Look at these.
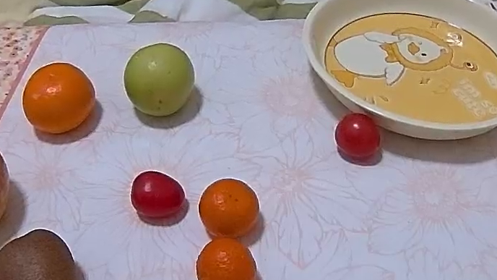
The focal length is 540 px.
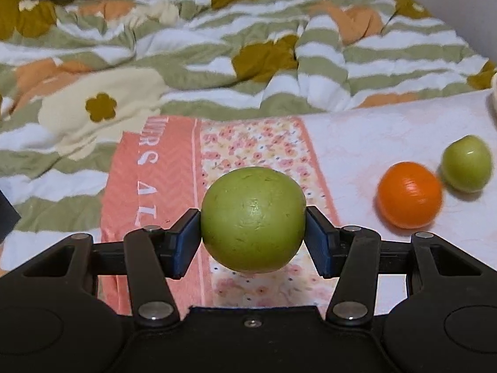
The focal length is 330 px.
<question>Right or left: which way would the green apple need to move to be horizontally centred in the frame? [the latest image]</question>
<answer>left</answer>
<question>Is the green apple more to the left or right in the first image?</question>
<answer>left</answer>
